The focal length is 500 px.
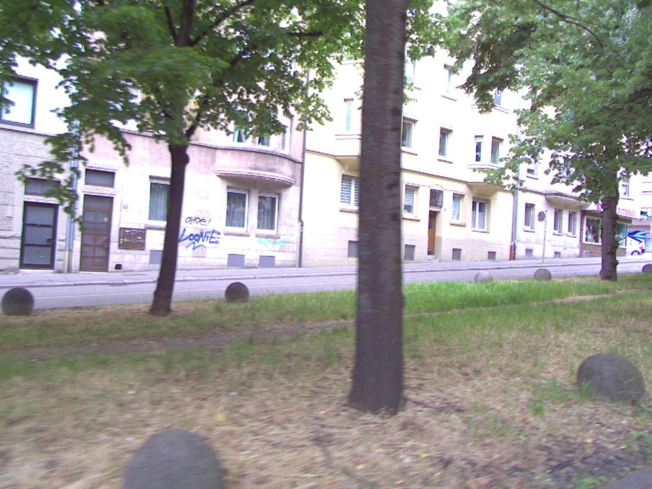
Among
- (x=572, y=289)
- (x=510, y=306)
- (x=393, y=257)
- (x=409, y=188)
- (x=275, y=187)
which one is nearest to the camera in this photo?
(x=393, y=257)

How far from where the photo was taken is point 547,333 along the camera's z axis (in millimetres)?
6832

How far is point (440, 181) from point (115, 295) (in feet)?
68.9

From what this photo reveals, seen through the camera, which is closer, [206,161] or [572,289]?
[572,289]

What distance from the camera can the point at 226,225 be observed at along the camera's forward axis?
19962mm

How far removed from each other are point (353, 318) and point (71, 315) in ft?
14.2

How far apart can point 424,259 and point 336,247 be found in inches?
203

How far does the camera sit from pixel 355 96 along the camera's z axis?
3.30m

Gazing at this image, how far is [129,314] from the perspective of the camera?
743 cm

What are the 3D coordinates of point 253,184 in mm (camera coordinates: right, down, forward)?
(-3042, -2397, 20445)

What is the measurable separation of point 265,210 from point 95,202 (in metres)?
7.27

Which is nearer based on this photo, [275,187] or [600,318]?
[600,318]

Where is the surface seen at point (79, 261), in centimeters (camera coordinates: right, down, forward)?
(-858, 59, 1651)

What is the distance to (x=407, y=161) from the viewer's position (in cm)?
2624

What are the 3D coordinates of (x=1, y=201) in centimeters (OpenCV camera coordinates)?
(-1029, -131, 1472)

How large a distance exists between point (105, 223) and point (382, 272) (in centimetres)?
1579

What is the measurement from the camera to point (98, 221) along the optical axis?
662 inches

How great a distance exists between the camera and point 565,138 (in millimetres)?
10667

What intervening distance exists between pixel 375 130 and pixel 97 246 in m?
16.0

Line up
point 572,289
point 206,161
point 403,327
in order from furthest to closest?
1. point 206,161
2. point 572,289
3. point 403,327

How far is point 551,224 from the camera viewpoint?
36.0 meters

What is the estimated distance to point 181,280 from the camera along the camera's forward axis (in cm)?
1469

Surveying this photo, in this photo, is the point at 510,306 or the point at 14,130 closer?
the point at 510,306
